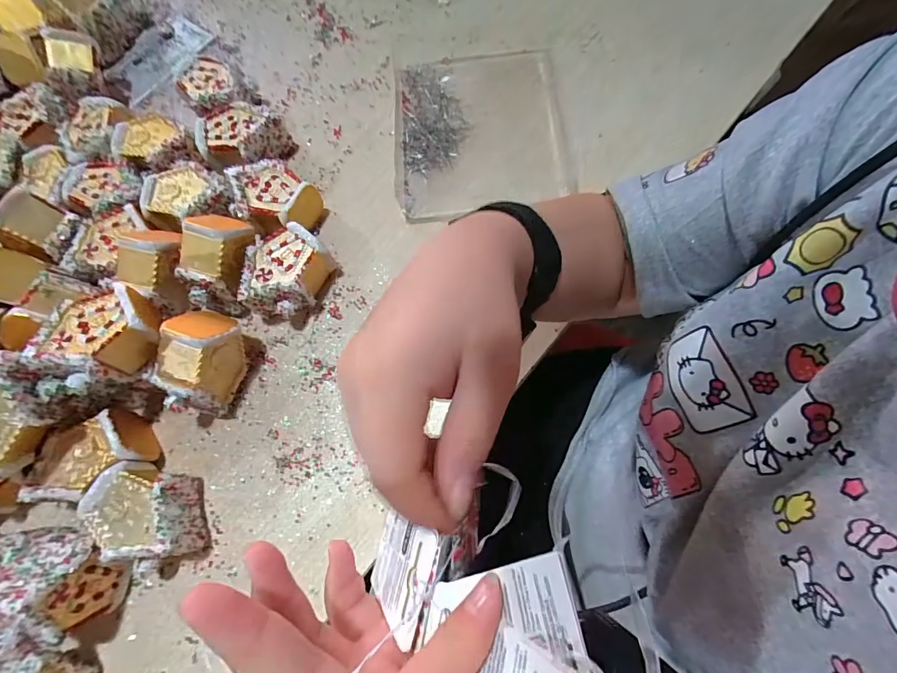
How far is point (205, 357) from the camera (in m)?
0.328
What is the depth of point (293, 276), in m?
0.360
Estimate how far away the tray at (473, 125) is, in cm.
44.7
